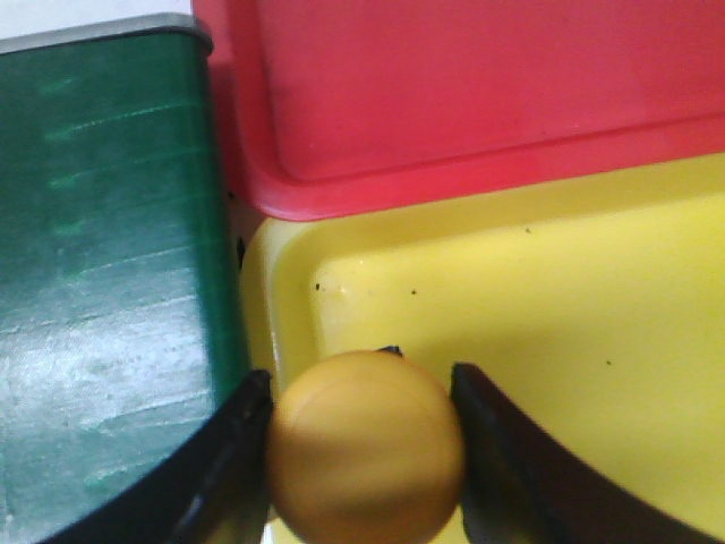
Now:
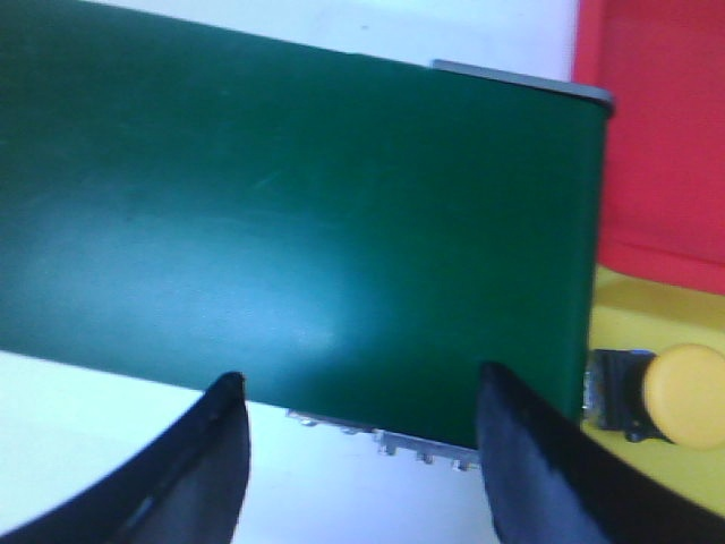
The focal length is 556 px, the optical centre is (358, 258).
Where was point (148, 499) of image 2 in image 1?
on the gripper
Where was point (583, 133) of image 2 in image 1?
[157, 81]
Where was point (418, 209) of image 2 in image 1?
out of view
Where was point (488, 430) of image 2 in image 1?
on the gripper
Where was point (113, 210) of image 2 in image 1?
out of view
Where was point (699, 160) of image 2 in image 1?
[394, 50]
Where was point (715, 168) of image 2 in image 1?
[415, 52]
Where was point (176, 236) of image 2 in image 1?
out of view
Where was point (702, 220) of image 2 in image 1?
[417, 118]
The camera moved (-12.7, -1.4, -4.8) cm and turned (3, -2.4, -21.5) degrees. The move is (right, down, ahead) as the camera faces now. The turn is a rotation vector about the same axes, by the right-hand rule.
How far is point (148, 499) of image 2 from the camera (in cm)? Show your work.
Same point in image 1: it moves with the camera, so can't triangulate
Depth ≈ 7.1 cm
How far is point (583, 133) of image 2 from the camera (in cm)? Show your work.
Same point in image 1: (157, 81)
Lens distortion: small
With the camera's turn undone = (157, 81) rotated by (-3, 2.4, 21.5) degrees = (257, 59)
Disparity in x = 257 - 583 = -326 px
Pixels from centre = 257 - 358 = -101 px
Depth = (focal length * move right - pixels from centre * move ahead) / disparity = (556 * (-12.7) - (-101) * (-4.8)) / (-326) = (-7061.2 - 484.8) / (-326) = -7546 / (-326) = 23.1 cm
